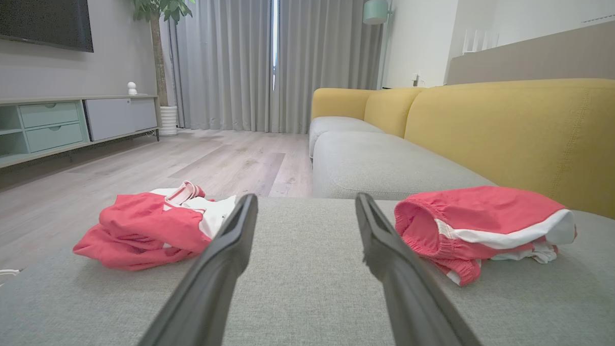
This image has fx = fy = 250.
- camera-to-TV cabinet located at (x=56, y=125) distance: 158 cm
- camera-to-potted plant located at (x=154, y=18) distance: 279 cm
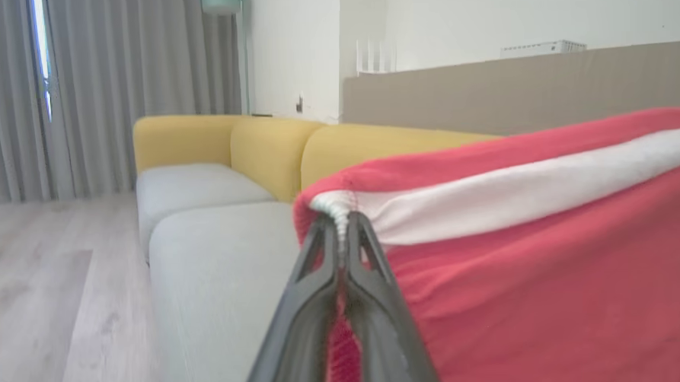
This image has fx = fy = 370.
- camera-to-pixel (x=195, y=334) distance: 68 cm
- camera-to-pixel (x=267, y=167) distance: 195 cm
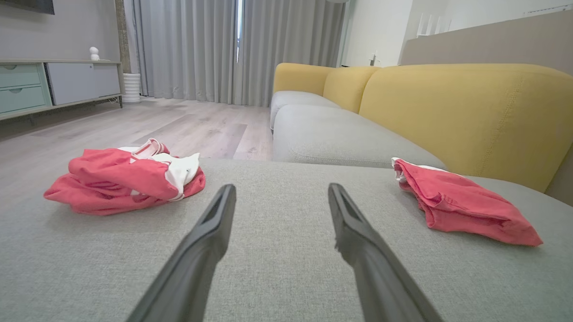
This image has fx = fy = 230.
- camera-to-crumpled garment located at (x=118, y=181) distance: 26 cm
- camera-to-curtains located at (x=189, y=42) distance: 344 cm
